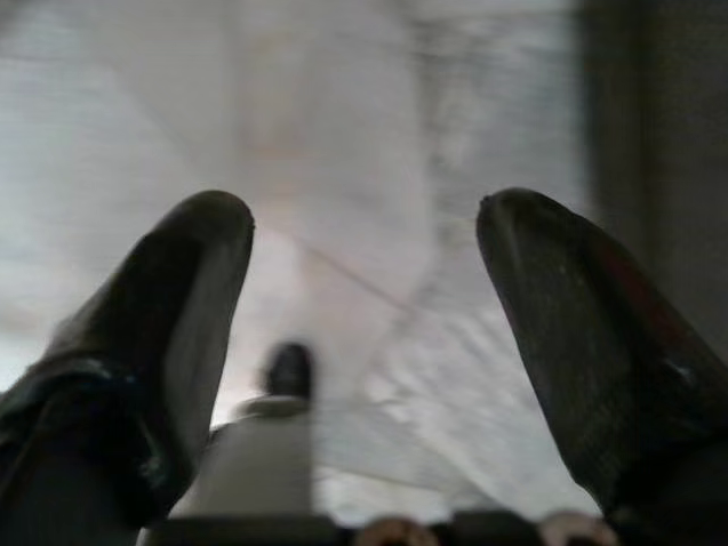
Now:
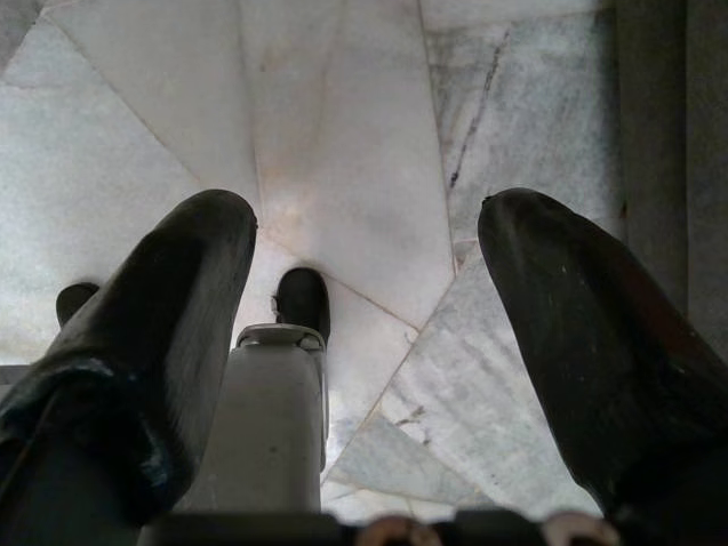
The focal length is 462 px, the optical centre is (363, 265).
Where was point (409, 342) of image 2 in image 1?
[394, 320]
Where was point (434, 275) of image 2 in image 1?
[419, 255]
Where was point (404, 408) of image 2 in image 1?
[386, 387]
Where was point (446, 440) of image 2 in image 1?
[429, 422]
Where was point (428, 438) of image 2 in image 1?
[411, 419]
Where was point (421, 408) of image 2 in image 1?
[403, 388]
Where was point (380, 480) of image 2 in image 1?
[363, 463]
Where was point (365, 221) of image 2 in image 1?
[352, 200]
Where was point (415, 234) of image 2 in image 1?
[400, 214]
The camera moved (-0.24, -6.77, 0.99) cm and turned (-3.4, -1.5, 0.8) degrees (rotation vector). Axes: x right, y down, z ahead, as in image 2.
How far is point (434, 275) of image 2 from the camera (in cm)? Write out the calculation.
In image 1: (419, 255)
Lens distortion: small
Without the rotation = (419, 255) rotated by (3.4, 1.5, -0.8) degrees = (431, 227)
Shift in y = 227 - 275 = -48 px
Pixels from centre = 227 - 265 = -38 px
Depth = (focal length * move down - pixels from centre * move ahead) / shift = (462 * (-6.77) - (-38) * 0.99) / (-48) = (-3127.74 - (-37.62)) / (-48) = -3090.12 / (-48) = 64.4 cm
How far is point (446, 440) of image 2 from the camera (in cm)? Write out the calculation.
In image 1: (429, 422)
Lens distortion: small
Without the rotation = (429, 422) rotated by (3.4, 1.5, -0.8) degrees = (442, 392)
Shift in y = 392 - 440 = -48 px
Pixels from centre = 392 - 265 = 127 px
Depth = (focal length * move down - pixels from centre * move ahead) / shift = (462 * (-6.77) - 127 * 0.99) / (-48) = (-3127.74 - 125.73) / (-48) = -3253.47 / (-48) = 67.8 cm
